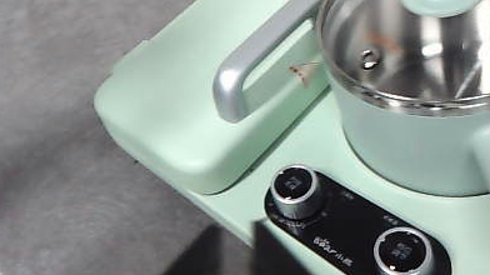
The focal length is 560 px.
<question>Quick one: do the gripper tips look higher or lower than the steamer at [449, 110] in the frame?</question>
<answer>In the frame, the gripper tips appear lower than the steamer at [449, 110].</answer>
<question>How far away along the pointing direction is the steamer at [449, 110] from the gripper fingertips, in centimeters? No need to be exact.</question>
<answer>Roughly 18 centimeters ahead of the tips.</answer>
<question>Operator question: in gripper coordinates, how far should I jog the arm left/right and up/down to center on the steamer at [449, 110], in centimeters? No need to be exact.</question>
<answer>Move 12 centimeters right and 4 centimeters down.</answer>
